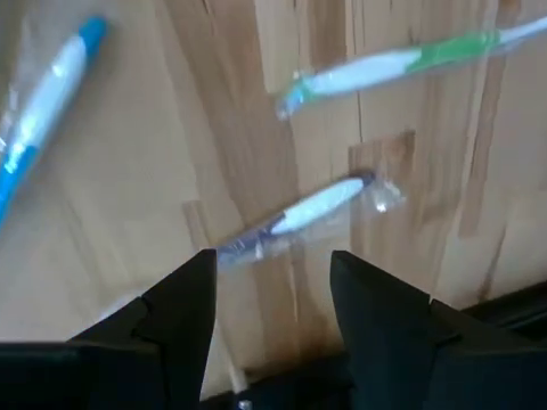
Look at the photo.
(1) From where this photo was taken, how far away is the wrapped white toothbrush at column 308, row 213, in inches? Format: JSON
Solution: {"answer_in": 8.9}
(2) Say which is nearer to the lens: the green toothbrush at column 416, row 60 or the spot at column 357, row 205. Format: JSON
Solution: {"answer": "green toothbrush at column 416, row 60"}
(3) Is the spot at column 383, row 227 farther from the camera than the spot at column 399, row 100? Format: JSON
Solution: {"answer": true}
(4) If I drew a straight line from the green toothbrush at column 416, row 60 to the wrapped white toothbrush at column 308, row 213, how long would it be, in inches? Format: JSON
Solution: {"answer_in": 4.0}
